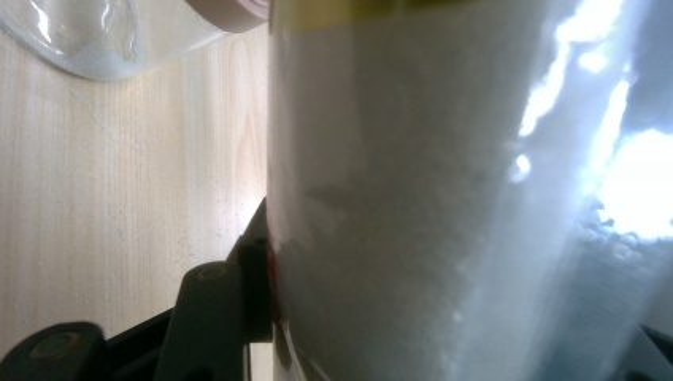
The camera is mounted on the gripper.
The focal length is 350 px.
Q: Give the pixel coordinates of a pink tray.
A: No pink tray in this image
Q: How far is pixel x=26, y=242 from where the picture was taken? No need to be exact. Say it as you would aloud.
A: Twelve centimetres
Q: how far away is pixel x=224, y=211 from pixel x=43, y=124
No need to be exact. Say it as you would aloud.
A: Eleven centimetres
